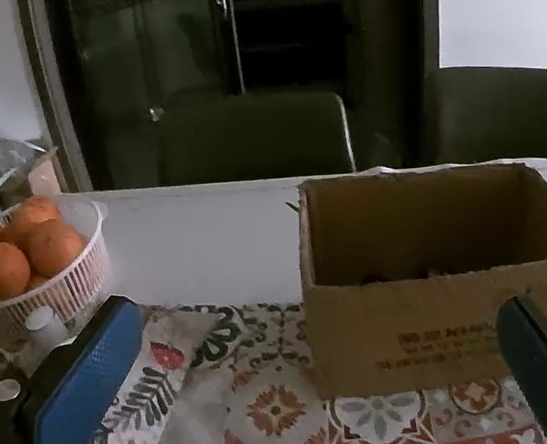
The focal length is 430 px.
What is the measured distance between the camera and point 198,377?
41.3 cm

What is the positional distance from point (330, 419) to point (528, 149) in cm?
73.5

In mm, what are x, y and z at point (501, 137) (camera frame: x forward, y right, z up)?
(803, 477, 171)

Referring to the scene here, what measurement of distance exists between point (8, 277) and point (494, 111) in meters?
0.902

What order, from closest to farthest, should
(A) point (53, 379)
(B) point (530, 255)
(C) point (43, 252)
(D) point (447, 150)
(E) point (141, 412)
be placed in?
(A) point (53, 379) → (E) point (141, 412) → (B) point (530, 255) → (C) point (43, 252) → (D) point (447, 150)

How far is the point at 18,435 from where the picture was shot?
0.211 ft

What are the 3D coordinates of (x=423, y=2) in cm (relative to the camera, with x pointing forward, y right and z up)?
(123.4, 49.0, 72.6)

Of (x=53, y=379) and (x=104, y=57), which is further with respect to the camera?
(x=104, y=57)

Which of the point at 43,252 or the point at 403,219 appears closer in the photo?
the point at 403,219

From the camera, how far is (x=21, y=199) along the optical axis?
1.599 m

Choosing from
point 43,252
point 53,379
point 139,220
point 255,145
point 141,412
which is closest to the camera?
point 53,379

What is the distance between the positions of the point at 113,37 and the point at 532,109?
1473 millimetres

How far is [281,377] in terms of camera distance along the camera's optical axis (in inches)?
15.78

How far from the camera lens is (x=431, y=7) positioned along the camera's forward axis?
1.231m

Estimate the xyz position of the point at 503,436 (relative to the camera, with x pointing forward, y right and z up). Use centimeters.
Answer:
(29.9, 18.9, -19.1)

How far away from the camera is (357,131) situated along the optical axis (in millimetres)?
1757

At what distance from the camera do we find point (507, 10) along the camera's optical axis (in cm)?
120.9

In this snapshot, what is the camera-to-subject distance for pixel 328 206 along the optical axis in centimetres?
41.1

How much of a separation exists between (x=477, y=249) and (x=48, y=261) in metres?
0.484

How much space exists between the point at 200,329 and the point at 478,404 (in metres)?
0.277

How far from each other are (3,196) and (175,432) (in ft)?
5.426

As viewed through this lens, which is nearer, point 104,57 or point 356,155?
point 104,57

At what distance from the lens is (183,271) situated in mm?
555
